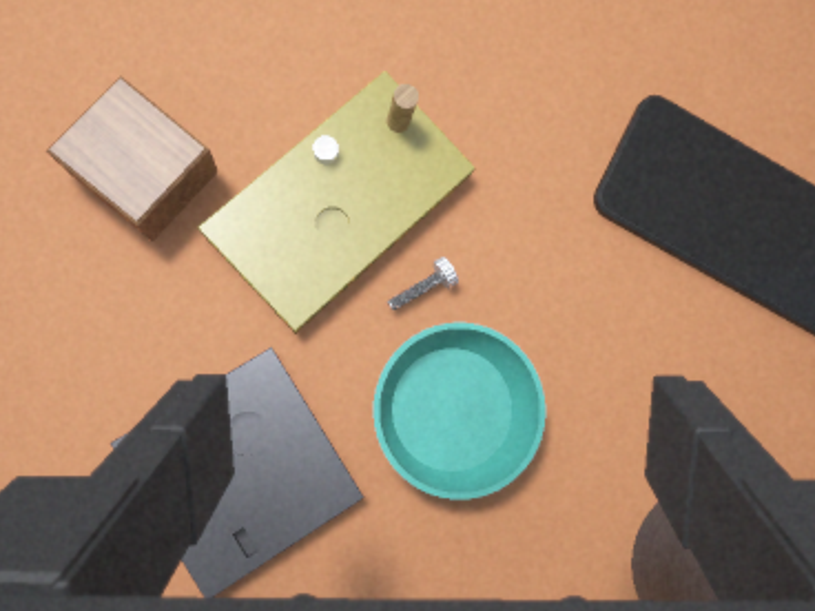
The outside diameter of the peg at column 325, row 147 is 1.1 cm.
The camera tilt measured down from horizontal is 79°.
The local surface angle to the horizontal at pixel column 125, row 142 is 0°.
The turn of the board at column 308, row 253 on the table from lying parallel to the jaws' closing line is 44°.
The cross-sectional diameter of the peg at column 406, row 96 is 1.1 cm.
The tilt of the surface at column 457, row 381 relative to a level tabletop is 0°.
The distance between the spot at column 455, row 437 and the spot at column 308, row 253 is 10.6 cm.
